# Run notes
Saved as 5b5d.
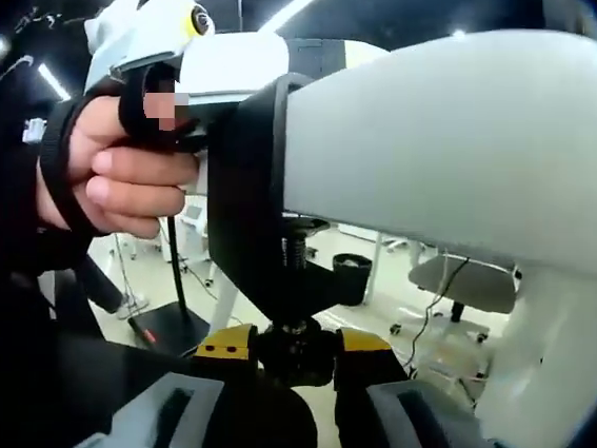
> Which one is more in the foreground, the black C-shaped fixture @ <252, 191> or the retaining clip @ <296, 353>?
Should be the black C-shaped fixture.
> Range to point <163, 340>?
766 millimetres.
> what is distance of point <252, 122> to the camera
About 45 millimetres.
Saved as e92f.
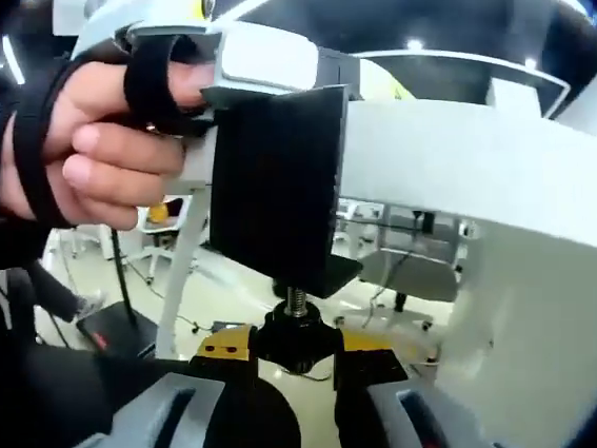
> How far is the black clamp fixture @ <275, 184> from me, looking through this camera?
Close to 56 millimetres.
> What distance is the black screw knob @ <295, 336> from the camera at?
I'd say 89 millimetres.
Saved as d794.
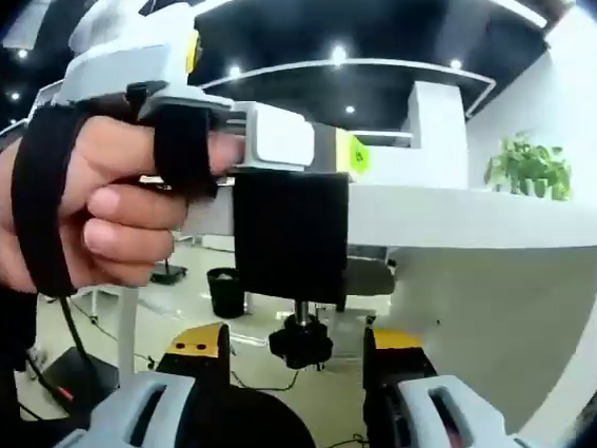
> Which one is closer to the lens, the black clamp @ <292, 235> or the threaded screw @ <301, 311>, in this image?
Closer: the black clamp
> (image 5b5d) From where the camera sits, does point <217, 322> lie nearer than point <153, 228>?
no
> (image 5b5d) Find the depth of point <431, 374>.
Somewhere near 671 millimetres.
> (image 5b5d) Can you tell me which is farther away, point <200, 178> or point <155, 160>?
I think point <200, 178>.
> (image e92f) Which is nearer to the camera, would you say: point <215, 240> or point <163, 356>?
Point <215, 240> is in front.
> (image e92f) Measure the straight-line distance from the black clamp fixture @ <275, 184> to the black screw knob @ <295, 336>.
Roughly 68 millimetres in a straight line.
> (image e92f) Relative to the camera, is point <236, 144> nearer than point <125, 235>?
yes
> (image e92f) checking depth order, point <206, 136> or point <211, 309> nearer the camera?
I'd say point <206, 136>.
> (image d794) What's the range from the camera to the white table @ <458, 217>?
Its depth is about 70 millimetres.
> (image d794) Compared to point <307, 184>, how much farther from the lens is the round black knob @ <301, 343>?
24 millimetres.
